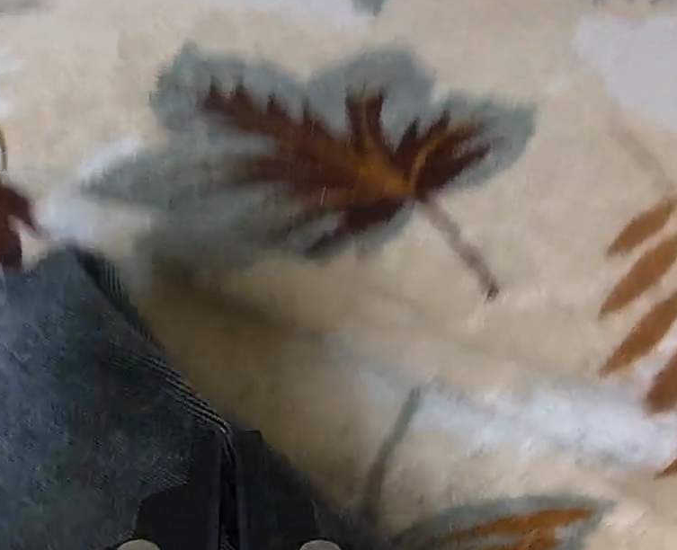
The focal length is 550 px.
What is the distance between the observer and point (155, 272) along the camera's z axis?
16.8cm

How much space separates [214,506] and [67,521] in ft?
0.176

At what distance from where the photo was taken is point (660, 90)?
0.223 m

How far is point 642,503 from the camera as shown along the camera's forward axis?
0.138 meters

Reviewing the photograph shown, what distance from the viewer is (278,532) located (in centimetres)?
8.3

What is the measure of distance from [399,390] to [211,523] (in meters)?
0.080

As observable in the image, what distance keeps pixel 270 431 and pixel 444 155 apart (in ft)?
0.379

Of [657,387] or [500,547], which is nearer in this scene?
[500,547]

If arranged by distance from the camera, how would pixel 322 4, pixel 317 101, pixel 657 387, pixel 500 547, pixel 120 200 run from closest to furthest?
pixel 500 547 → pixel 657 387 → pixel 120 200 → pixel 317 101 → pixel 322 4

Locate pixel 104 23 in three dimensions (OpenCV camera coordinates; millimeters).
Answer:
(-108, -126, 233)

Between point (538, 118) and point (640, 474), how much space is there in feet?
0.454

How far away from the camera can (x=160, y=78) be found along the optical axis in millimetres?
214

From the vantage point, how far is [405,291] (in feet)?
0.554

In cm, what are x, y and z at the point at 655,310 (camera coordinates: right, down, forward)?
(11.4, 1.1, 17.2)

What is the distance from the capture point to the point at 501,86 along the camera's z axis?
0.217m

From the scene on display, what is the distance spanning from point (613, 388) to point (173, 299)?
0.462 feet

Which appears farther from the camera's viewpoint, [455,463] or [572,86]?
[572,86]

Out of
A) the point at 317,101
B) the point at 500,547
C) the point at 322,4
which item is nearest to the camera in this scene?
the point at 500,547

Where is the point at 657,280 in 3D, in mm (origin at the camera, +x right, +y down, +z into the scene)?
(118, 1, 178)

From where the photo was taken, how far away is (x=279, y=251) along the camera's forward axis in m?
0.174

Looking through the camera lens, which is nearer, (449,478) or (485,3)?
(449,478)

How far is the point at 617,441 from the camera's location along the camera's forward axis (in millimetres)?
140

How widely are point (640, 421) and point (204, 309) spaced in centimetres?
13.5
